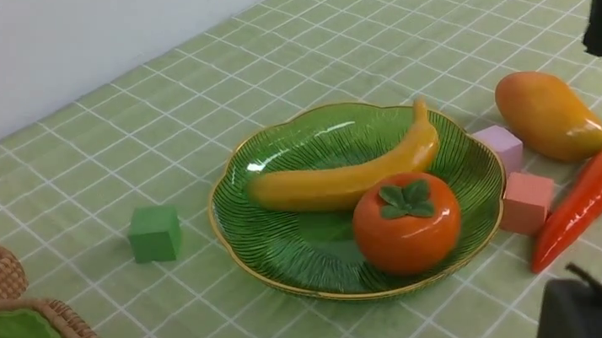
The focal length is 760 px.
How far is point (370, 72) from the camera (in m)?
0.910
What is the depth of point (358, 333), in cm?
58.3
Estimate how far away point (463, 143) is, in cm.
69.6
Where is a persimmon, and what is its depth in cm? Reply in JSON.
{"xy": [405, 216], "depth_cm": 58.4}
